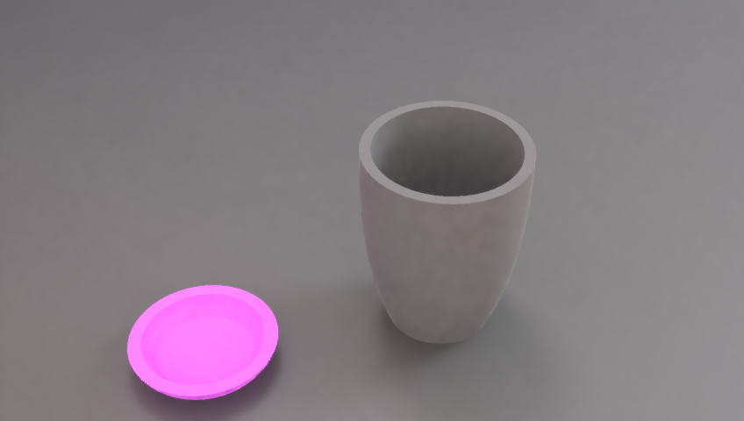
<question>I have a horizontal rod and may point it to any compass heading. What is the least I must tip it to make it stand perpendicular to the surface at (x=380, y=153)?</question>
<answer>1°</answer>
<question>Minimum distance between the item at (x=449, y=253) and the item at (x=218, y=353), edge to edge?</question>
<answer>0.039 m</answer>
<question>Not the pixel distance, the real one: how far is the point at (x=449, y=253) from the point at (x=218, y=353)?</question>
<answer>0.097 m</answer>
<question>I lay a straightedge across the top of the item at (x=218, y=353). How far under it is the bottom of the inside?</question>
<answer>0.008 m</answer>
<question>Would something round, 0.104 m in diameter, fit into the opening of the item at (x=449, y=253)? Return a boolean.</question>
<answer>false</answer>
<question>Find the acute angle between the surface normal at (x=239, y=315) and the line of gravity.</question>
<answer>53°</answer>
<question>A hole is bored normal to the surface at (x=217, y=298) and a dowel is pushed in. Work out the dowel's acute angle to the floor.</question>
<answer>25°</answer>
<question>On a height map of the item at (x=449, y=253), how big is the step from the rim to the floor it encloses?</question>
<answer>0.068 m</answer>
